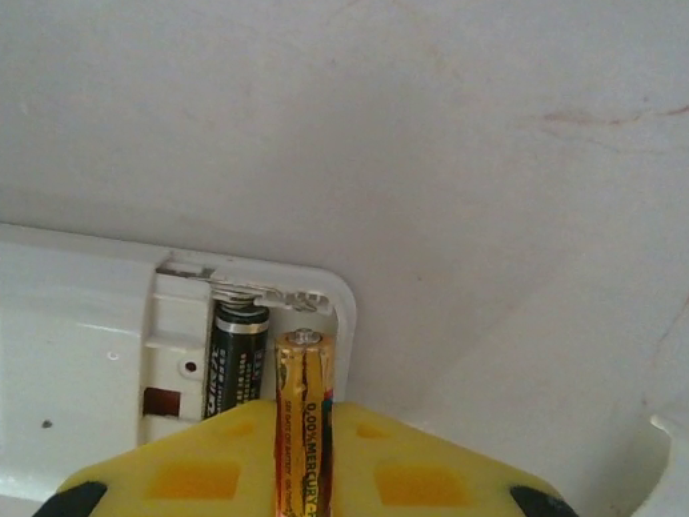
Distance from the claw tips to the dark battery located at (239, 335) is estimated at 21 mm.
